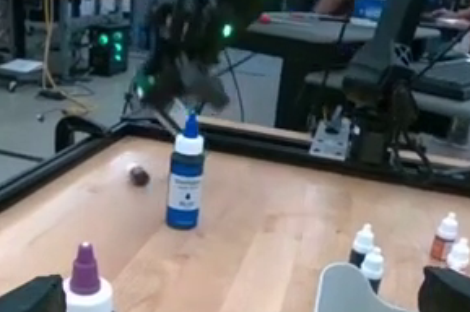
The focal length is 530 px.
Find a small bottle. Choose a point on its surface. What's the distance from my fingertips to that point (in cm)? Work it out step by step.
Where the fingertips would meet: pixel (238, 284), depth ≈ 11.0 cm
Small bottle: pixel (187, 156), depth ≈ 49.2 cm
Forward = object depth − fingertip depth = 49.2 − 11.0 = 38.2 cm
Right of the fingertips ≈ -1.2 cm
Down from the fingertips ≈ -5.2 cm
Straight-line distance = √(forward² + right² + down²) = √(38.2² + (-1.2)² + (-5.2)²) = 38.6 cm
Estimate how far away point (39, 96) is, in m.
3.594
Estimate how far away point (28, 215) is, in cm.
51.4
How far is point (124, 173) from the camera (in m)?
0.639
